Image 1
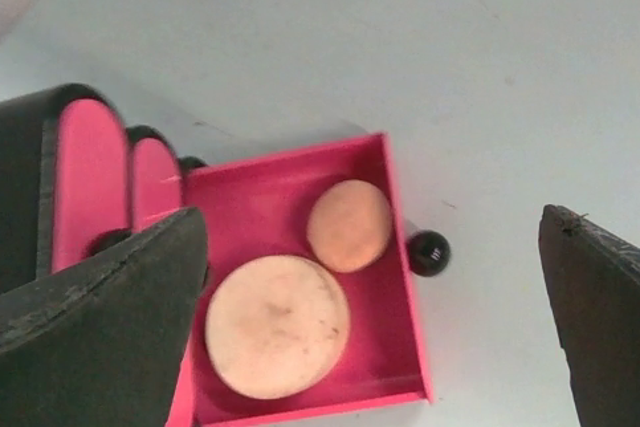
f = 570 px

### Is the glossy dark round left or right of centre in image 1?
right

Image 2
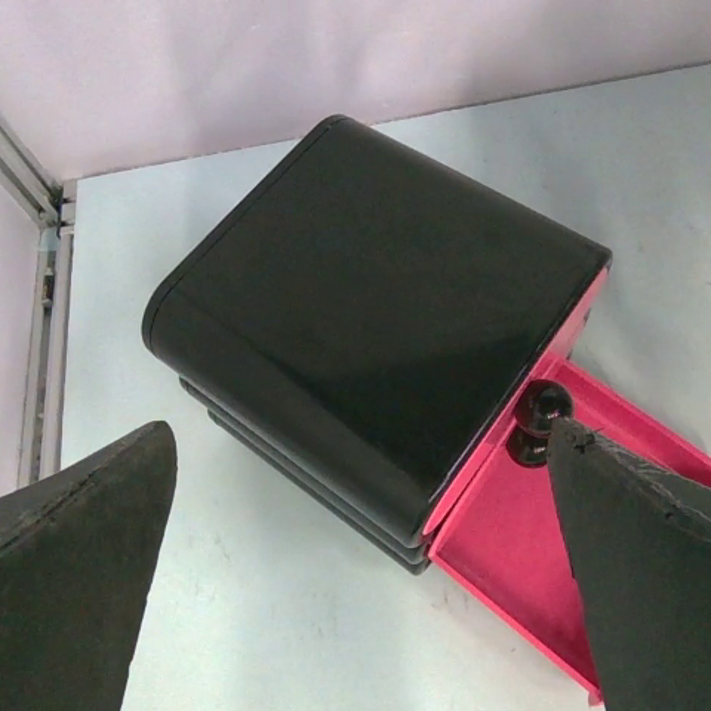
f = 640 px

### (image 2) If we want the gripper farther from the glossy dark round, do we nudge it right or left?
left

